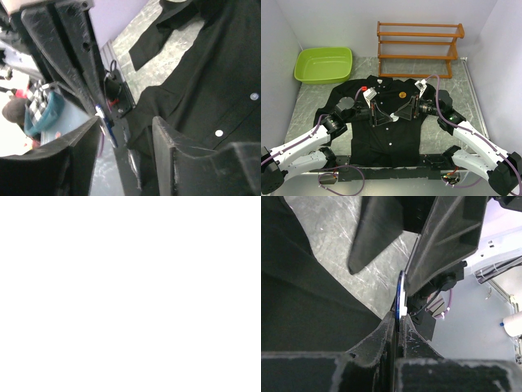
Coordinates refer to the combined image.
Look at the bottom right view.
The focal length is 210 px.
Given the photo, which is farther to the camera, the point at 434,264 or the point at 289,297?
the point at 289,297

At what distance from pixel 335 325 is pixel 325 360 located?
34.6cm

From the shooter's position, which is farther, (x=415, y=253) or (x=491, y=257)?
(x=491, y=257)

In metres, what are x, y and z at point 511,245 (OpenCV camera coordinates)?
(0.241, -0.098, 0.405)

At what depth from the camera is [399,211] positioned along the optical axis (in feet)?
0.613

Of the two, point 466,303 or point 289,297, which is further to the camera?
point 466,303

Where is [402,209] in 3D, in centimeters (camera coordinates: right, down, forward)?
(1.1, -7.6, 19.2)

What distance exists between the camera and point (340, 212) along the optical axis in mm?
509

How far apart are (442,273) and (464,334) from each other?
238mm

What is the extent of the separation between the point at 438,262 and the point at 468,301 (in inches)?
22.26

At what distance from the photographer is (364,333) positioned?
1.269 feet

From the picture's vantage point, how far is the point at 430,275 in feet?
0.483

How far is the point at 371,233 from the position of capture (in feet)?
0.525

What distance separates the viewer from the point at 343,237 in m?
0.470

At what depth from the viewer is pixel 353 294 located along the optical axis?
43.1 cm

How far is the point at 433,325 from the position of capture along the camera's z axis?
524 millimetres

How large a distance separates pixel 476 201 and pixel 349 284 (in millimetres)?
328
